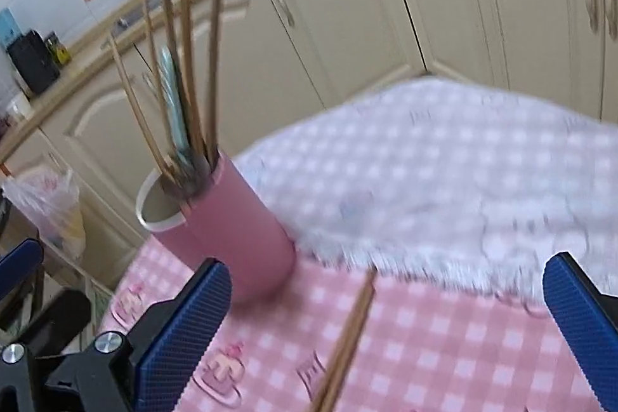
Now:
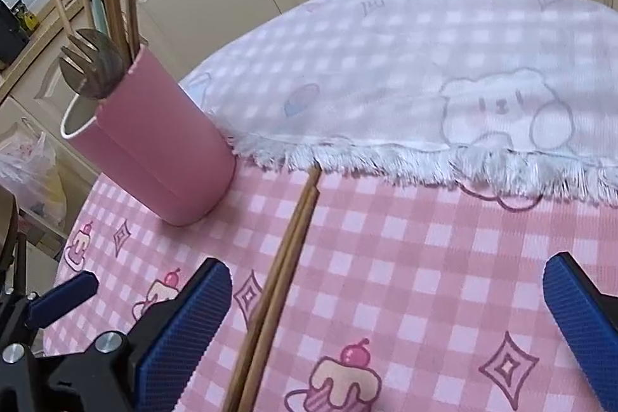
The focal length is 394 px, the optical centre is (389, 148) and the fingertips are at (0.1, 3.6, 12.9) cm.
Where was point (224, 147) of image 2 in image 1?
[286, 241]
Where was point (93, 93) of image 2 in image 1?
[180, 193]
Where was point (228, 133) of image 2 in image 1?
[289, 229]
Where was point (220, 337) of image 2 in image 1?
[282, 403]
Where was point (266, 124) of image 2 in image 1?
[324, 222]
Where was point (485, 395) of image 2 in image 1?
out of view
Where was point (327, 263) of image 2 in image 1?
[382, 350]
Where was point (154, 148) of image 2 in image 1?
[231, 245]
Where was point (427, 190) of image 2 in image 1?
[468, 296]
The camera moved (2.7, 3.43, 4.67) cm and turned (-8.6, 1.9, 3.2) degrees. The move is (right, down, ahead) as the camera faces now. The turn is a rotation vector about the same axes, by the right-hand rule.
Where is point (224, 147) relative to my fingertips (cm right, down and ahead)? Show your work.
In image 1: (286, 241)
Lens distortion: too large to triangulate
Depth by eye ≈ 26.0 cm
Right of the camera ≈ -11.6 cm
Down from the camera ≈ 0.0 cm
Offset = (right, down, depth) − fingertips = (-11.6, 0.0, 26.0) − (0.1, 3.6, 12.9) = (-11.7, -3.6, 13.1) cm
Is that point where the fingertips would close? no
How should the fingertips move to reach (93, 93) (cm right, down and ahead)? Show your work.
In image 1: (180, 193)
Lens distortion: too large to triangulate
Depth by eye ≈ 16.3 cm
Right of the camera ≈ -15.7 cm
Down from the camera ≈ -2.9 cm
Offset = (right, down, depth) − fingertips = (-15.7, -2.9, 16.3) − (0.1, 3.6, 12.9) = (-15.8, -6.5, 3.4) cm
Is that point where the fingertips would close? no
